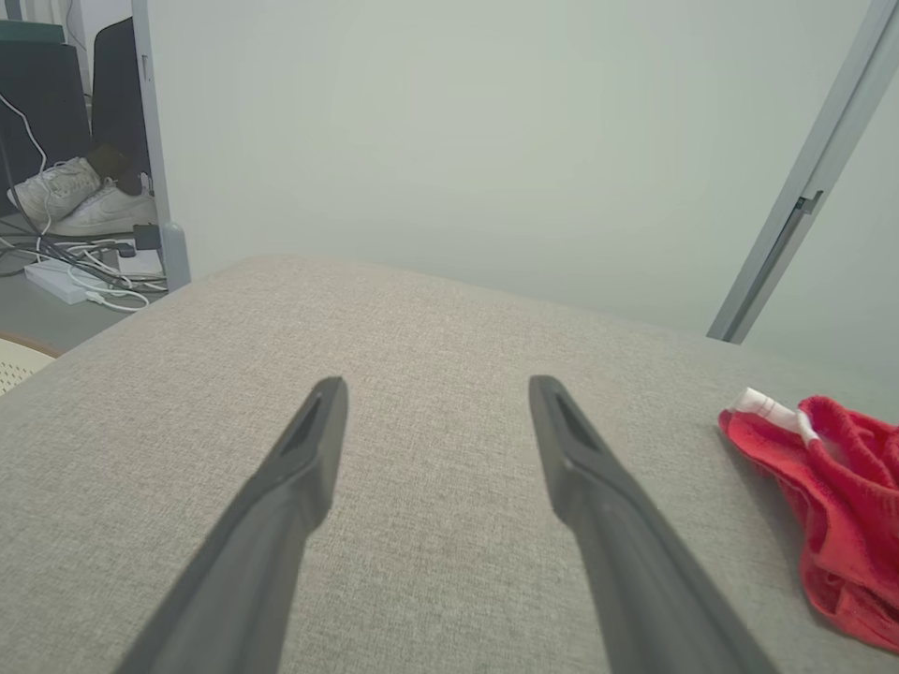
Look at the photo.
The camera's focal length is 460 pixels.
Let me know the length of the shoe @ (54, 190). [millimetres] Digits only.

219

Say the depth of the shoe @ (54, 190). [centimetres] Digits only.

124.0

